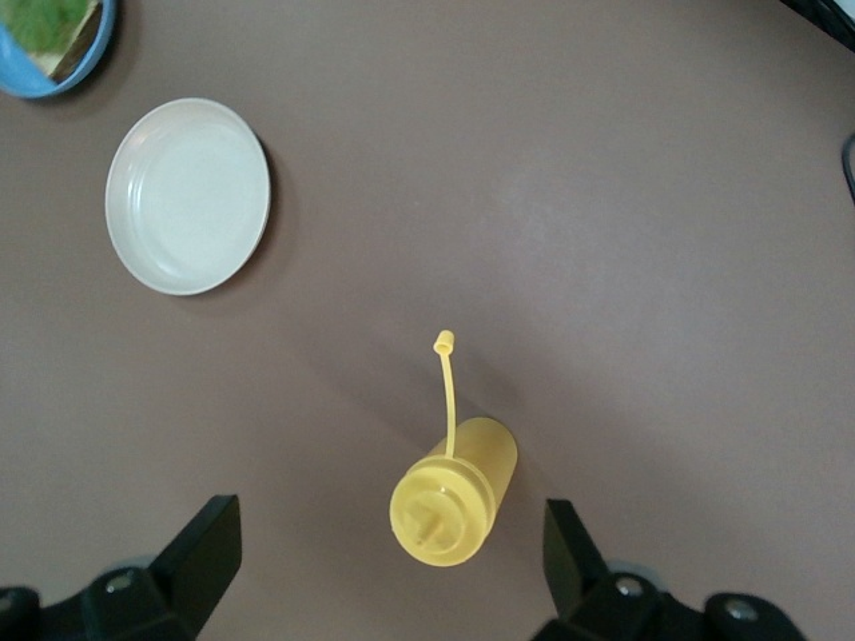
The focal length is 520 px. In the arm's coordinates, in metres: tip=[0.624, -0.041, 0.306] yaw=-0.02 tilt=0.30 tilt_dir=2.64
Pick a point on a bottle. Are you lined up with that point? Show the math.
Bottle: at (448, 500)
Spot straight below the gripper: (507, 394)
Error right in the picture: about -0.015 m
Error up in the picture: about -0.040 m
Picture right, in the arm's axes = (cos(yaw), sin(yaw)) = (cos(-0.02), sin(-0.02)) = (1.000, -0.020)
Picture up, in the arm's axes = (-sin(yaw), cos(yaw)) = (0.020, 1.000)
Move = error right * picture right + error up * picture up = -0.015 * (1.000, -0.020) + (-0.040) * (0.020, 1.000) = (-0.016, -0.040) m
Goal = tip + move = (0.624, -0.041) + (-0.016, -0.040) = (0.608, -0.081) m
Length of the move = sqrt((-0.016)^2 + (-0.040)^2) = 0.043 m
Lined up (within 0.02 m)? 0.043 >= 0.02, so no
